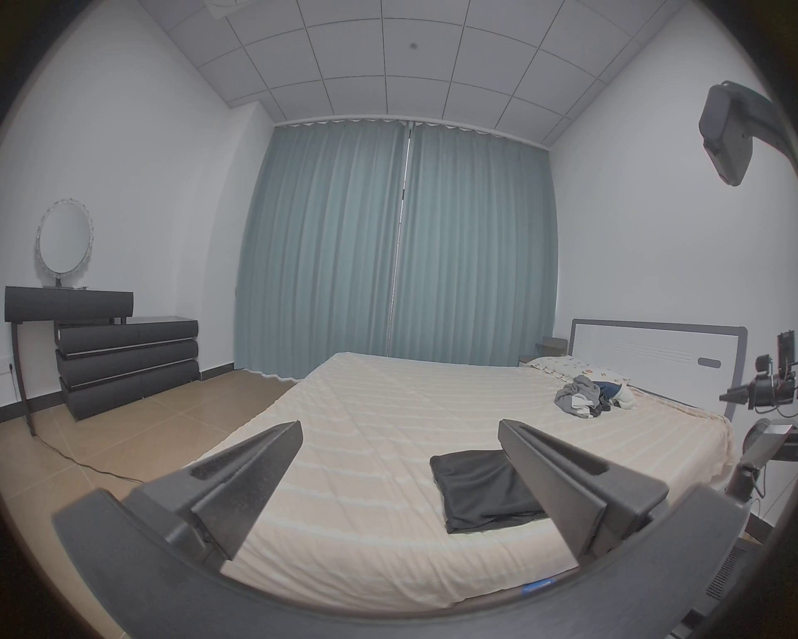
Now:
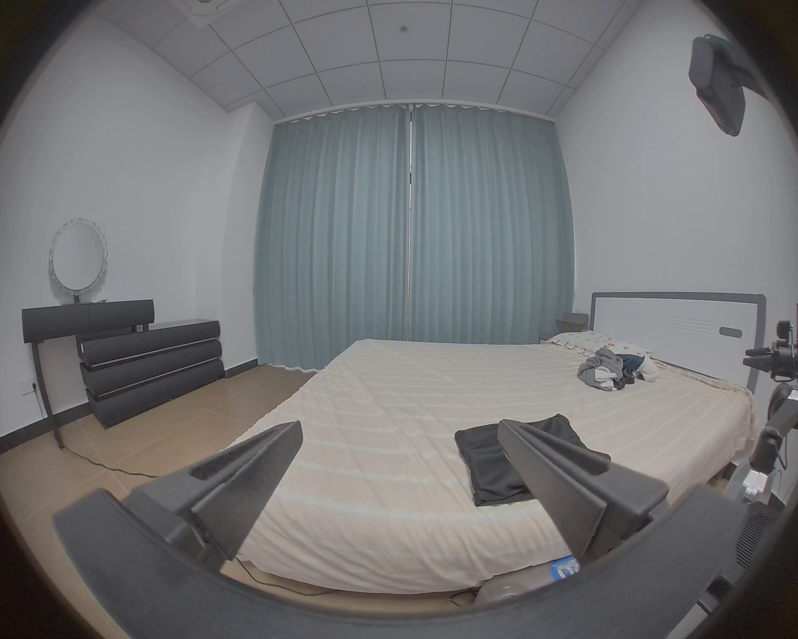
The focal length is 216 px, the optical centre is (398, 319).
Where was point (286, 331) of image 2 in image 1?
[266, 337]
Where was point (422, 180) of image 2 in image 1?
[414, 198]
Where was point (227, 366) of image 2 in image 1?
[202, 368]
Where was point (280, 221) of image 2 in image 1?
[269, 224]
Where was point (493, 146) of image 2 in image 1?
[487, 170]
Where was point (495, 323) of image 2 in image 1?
[475, 343]
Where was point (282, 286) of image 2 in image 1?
[265, 291]
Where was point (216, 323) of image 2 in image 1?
[195, 323]
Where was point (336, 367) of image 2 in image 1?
[313, 381]
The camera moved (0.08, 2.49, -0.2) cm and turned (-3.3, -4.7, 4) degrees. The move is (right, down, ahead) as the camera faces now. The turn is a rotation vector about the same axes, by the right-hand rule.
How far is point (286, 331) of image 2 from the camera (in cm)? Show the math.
In image 1: (266, 337)
Lens distortion: too large to triangulate
Estimated depth: about 208.3 cm
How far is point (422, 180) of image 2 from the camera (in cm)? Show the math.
In image 1: (414, 198)
Lens distortion: too large to triangulate
Estimated depth: about 183.6 cm
